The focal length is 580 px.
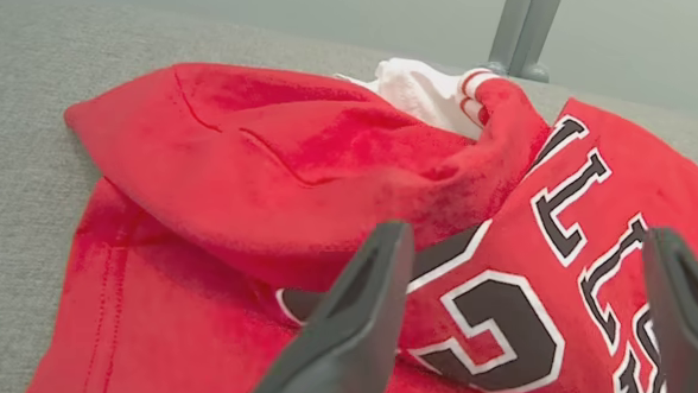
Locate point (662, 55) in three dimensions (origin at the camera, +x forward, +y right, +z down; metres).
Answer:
(0.687, 0.401, -0.188)

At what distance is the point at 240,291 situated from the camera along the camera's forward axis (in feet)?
0.692

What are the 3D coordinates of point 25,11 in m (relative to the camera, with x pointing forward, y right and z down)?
(0.342, -0.160, -0.094)

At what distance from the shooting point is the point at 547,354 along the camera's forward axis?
0.169 meters

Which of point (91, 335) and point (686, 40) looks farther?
point (686, 40)

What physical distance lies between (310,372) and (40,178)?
19.8 cm

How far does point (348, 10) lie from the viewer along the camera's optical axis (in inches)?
24.43

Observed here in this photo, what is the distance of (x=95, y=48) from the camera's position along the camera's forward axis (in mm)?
327

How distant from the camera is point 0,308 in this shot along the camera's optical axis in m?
0.201

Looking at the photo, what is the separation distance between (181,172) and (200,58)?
133 mm

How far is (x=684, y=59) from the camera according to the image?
0.689 metres

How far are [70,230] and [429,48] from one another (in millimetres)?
506

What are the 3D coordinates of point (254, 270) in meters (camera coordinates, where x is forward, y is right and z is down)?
(0.194, -0.028, 0.023)

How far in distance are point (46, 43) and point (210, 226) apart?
0.179 metres

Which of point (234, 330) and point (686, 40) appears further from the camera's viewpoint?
point (686, 40)

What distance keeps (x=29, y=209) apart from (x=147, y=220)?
0.042 meters

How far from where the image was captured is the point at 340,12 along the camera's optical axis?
62.1 centimetres

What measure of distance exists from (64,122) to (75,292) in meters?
0.097

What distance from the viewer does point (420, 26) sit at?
642 mm

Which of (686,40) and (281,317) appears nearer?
(281,317)

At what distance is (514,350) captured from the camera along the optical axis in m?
0.172
